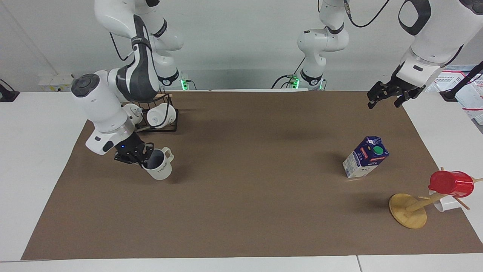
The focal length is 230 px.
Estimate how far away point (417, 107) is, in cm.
121.0
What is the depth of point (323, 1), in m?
1.011
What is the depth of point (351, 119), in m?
1.139
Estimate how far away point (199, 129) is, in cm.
109.6
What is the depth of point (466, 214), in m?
0.888
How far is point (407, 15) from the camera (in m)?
0.569
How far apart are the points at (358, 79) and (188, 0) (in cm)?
152.6
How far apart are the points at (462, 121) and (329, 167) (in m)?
0.790
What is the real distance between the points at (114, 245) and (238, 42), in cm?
145.2
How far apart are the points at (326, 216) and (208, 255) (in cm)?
44.9
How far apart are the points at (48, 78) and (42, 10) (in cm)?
59.2
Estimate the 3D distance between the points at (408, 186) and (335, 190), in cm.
31.0
